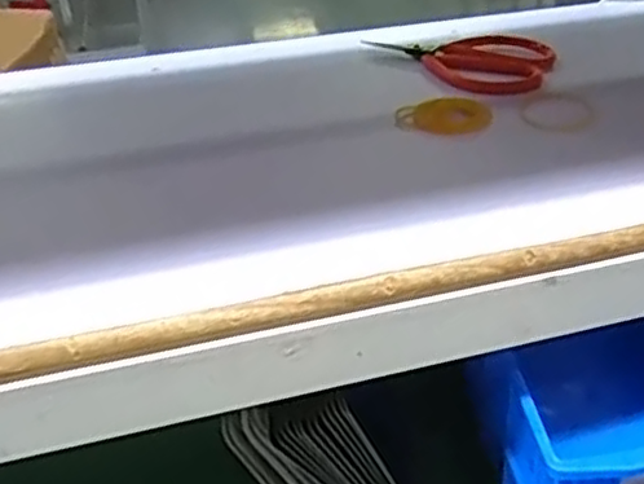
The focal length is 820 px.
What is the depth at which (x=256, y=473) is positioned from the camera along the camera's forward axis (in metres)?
0.503

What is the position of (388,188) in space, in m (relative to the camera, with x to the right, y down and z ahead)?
(0.038, -0.030, 0.459)

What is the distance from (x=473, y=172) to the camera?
457 millimetres

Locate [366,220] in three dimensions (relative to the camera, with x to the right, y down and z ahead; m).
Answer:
(0.025, -0.012, 0.453)

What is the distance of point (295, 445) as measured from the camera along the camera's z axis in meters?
0.483

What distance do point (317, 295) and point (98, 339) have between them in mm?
89

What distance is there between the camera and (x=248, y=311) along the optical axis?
13.85 inches

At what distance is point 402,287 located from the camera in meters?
0.365

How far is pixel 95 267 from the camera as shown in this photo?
16.23 inches

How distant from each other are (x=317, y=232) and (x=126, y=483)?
247 millimetres

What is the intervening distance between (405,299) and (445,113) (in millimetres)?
162

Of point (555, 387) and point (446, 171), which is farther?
point (555, 387)

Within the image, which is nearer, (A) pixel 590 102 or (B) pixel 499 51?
(A) pixel 590 102

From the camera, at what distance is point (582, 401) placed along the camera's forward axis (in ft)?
1.662

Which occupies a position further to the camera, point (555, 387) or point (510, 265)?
point (555, 387)

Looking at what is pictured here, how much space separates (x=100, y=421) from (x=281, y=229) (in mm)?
136

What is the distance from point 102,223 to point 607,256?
9.85 inches

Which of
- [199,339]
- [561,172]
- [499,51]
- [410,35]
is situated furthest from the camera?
[410,35]

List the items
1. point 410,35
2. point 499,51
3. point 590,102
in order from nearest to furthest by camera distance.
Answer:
point 590,102 < point 499,51 < point 410,35

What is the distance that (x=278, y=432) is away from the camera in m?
0.480

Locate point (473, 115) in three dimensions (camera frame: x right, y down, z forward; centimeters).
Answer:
(9.1, -7.6, 48.3)

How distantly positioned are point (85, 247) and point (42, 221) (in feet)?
0.088

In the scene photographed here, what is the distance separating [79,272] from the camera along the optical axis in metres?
0.409
